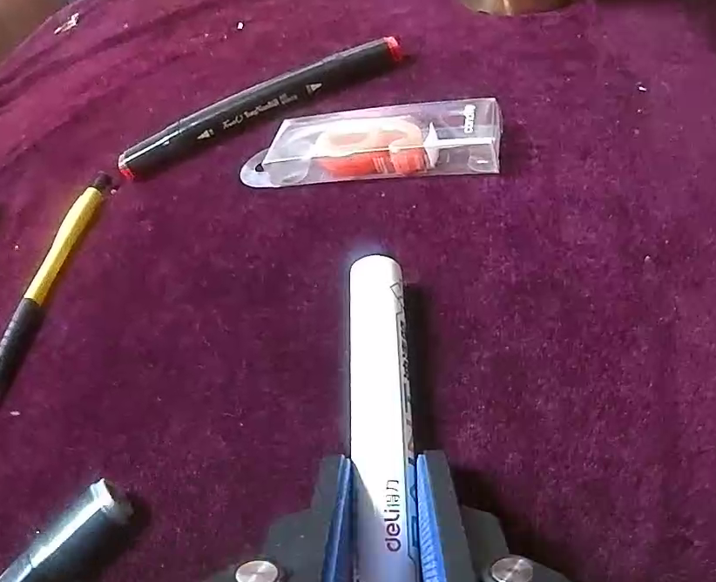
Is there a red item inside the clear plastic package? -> Yes, there is a red item inside the clear package.
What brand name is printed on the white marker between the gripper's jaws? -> The white marker has the brand name "deli" printed on it.
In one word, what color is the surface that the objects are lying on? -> Purple
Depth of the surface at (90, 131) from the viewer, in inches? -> 12.3 in
